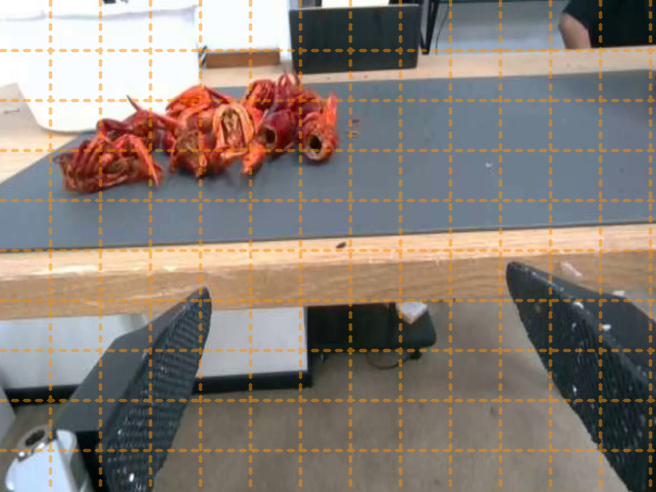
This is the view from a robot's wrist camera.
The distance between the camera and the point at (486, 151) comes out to 30.7 cm.
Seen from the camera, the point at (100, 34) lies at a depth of 34.7 cm.
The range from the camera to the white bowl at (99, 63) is 35.8 cm.
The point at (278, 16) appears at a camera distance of 73.7 cm.
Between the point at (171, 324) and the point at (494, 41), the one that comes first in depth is the point at (171, 324).
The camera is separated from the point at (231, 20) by 73.1 cm.
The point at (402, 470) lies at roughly 95.6 cm from the camera.
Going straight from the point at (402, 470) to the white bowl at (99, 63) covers 94.7 cm.
